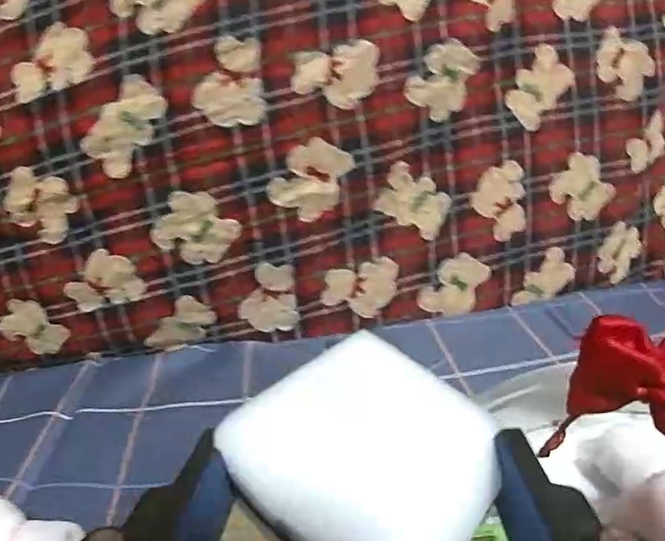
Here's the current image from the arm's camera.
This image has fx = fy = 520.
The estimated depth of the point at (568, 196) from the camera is 19.7 inches.
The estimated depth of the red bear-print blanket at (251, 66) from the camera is 15.9 inches.
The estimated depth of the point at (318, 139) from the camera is 17.3 inches.
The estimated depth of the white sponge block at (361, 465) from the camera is 4.0 inches.
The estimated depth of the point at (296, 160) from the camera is 17.4 inches.
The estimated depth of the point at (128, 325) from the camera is 18.8 inches.
